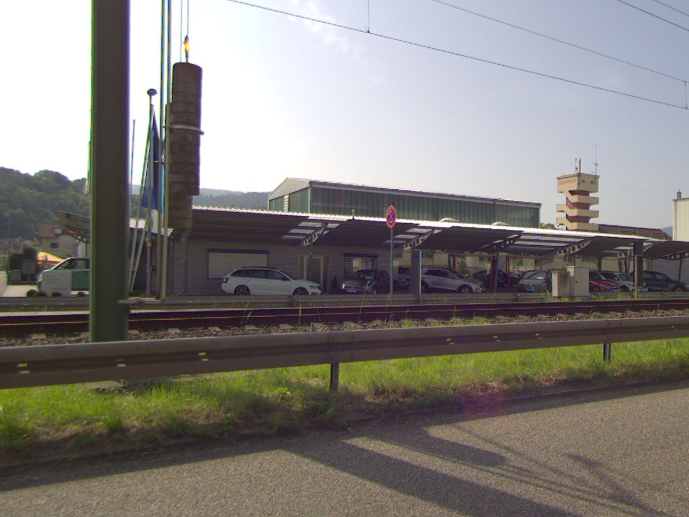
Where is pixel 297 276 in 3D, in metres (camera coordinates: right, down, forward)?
(-2.14, 0.78, 26.77)

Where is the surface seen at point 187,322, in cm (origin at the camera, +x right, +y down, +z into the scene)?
(-260, 103, 987)

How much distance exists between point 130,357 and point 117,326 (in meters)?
2.37

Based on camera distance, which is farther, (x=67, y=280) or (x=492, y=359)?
(x=67, y=280)

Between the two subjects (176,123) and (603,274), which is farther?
(603,274)

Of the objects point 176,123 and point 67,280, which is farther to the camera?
point 67,280

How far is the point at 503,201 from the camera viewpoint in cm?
5388

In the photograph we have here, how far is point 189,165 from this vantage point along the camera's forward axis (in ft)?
23.7

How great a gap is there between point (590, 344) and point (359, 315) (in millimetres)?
4471

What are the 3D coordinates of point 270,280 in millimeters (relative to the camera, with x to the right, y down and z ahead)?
(-3337, 987, 26657)

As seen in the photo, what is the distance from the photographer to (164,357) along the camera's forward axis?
5029 millimetres

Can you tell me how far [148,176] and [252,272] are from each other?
19.5 metres

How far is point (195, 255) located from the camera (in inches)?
1151

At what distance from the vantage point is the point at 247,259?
30251mm

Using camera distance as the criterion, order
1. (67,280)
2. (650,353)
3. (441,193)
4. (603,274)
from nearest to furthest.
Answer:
1. (650,353)
2. (67,280)
3. (603,274)
4. (441,193)

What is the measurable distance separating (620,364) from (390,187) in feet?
138

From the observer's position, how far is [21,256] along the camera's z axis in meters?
48.3

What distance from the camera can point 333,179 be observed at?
4609cm

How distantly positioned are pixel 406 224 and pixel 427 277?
3.60m

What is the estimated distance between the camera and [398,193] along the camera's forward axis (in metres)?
48.8

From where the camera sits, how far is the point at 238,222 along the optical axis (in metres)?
27.8

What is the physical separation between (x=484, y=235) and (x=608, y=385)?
28.1 m

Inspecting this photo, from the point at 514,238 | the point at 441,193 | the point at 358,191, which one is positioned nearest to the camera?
the point at 514,238
